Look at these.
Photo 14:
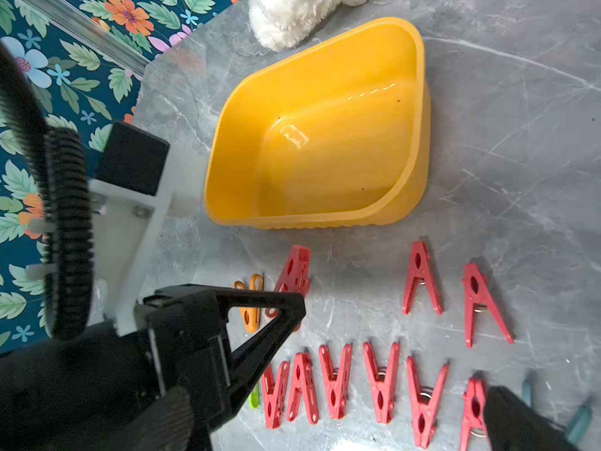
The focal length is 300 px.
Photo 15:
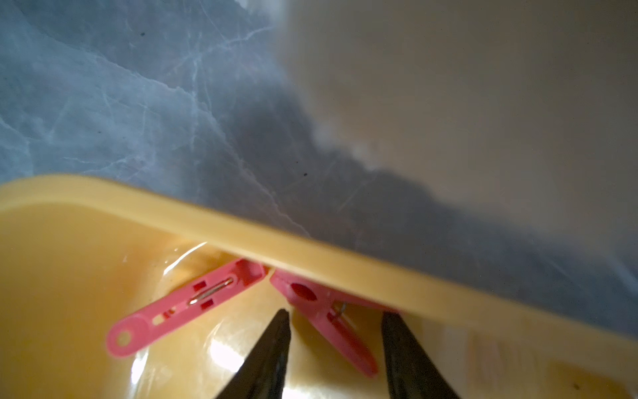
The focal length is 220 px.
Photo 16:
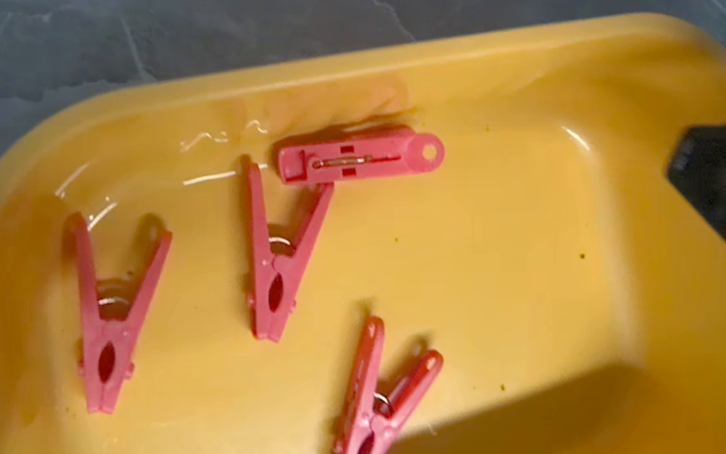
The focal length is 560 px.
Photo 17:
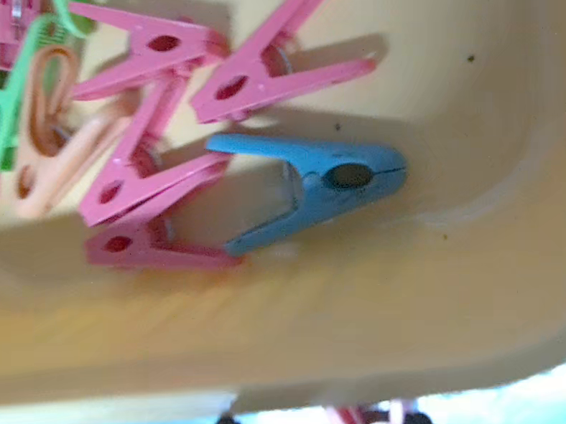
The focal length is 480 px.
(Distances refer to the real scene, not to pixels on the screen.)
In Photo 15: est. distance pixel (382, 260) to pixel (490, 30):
11.2 cm
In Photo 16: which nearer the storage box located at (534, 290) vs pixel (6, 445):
Pixel (6, 445)
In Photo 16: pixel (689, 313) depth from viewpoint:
21.6 cm
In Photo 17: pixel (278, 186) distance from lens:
14.6 cm
